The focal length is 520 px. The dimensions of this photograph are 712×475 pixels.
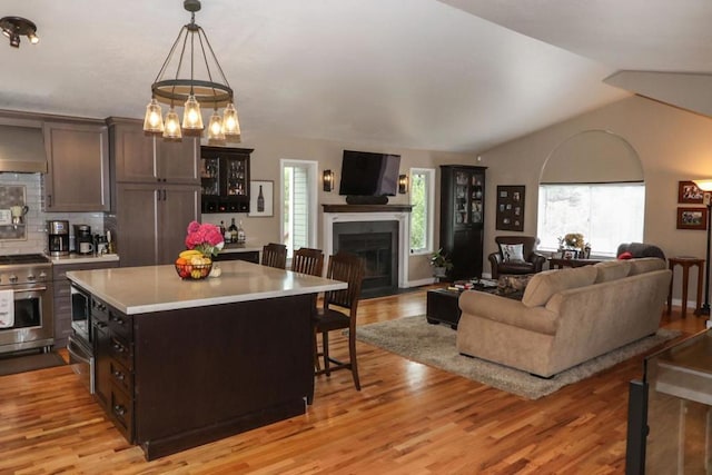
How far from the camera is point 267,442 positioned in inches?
132

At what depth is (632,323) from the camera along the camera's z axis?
5418 millimetres

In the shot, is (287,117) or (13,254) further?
(287,117)

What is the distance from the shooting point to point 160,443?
316 centimetres

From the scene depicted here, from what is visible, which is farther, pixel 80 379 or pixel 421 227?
pixel 421 227

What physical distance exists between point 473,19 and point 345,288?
2.85m

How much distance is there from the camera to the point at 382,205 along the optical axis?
28.5 feet

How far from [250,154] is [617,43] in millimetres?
4519

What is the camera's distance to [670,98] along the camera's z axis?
19.2 feet

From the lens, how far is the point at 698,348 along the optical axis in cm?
254

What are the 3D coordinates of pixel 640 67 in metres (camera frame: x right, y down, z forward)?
(3.04, -1.82, 5.60)

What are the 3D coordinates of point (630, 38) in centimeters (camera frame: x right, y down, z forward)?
(214, -156, 409)

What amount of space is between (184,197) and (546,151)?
6.38 metres

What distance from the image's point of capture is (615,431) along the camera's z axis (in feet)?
11.8

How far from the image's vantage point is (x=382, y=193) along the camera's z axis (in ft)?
28.3

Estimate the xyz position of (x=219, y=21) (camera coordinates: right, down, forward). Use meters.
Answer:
(-1.09, -1.73, 4.20)

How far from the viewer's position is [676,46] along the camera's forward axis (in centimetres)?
420

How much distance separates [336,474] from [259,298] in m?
1.16

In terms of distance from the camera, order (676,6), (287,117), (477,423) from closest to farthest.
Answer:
(676,6), (477,423), (287,117)

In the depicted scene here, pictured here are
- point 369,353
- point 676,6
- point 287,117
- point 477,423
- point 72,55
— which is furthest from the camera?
point 287,117

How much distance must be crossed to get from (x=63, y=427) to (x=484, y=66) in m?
5.37

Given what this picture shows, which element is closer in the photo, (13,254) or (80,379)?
(80,379)

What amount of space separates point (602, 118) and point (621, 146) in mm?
559
